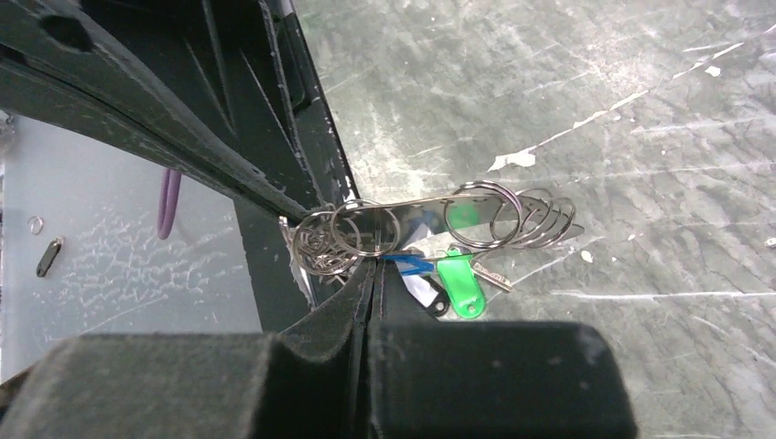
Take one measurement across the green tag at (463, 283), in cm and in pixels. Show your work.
Actual size ≈ 2.2 cm
Endpoints: (446, 288), (476, 280)
Size in the image = √((476 - 446)² + (288 - 280)²) = 31 px
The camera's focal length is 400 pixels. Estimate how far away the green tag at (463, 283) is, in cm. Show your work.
Depth = focal length × actual size / size in the image = 400 × 2.2 / 31 = 28.4 cm
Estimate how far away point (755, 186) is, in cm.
22.9
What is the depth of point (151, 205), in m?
0.425
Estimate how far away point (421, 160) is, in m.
0.316
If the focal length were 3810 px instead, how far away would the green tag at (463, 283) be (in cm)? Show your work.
Depth = focal length × actual size / size in the image = 3810 × 2.2 / 31 = 270.4 cm
